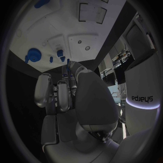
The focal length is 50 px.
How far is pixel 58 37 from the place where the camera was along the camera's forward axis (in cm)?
11.2

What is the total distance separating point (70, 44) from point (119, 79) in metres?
1.185

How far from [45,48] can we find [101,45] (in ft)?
0.814

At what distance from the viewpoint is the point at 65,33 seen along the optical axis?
0.108m

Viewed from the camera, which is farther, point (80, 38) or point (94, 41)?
point (94, 41)

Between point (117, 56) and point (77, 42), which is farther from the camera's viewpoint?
point (117, 56)

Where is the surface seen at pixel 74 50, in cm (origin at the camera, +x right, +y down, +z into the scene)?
(-2.5, -10.8, 17.9)

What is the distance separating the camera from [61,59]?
19.0cm

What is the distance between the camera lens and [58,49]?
5.77 inches

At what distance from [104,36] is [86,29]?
8.3cm

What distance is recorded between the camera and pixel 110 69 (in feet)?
4.455

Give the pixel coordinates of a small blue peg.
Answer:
[68,62]

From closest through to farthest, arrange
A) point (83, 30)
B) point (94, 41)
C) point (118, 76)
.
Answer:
point (83, 30) → point (94, 41) → point (118, 76)

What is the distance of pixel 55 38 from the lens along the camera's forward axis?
10.9 centimetres

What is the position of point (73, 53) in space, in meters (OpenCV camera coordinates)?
(-0.033, -0.105, 0.195)

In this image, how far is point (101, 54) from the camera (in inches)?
10.10

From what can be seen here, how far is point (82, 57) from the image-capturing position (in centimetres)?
23.9

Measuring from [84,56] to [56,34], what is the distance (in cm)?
16.8
